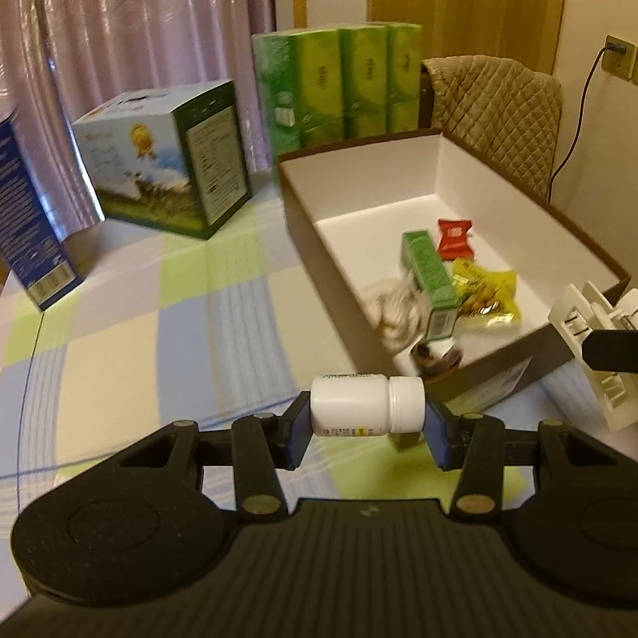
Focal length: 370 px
Of the green carton at <298, 63> and the white cap at <404, 390>, which is smaller once you account for perspective?
A) the green carton
B) the white cap
B
To bring the green carton at <298, 63> to the white cap at <404, 390>, is the motion to the right or to the left in the image?
A) left
B) right
B
Which way, closer to the camera or farther from it, must the white cap at <404, 390> be carried to arrive at the green carton at <298, 63>?
A) closer
B) farther
B
Tell me whether the brown cardboard box at <353, 196> has to head closer to the camera or farther from the camera to reach the white cap at <404, 390>.
A) closer
B) farther
A
To get the brown cardboard box at <353, 196> onto the white cap at <404, 390>, is the required image direction down or up?
A) up
B) down
B
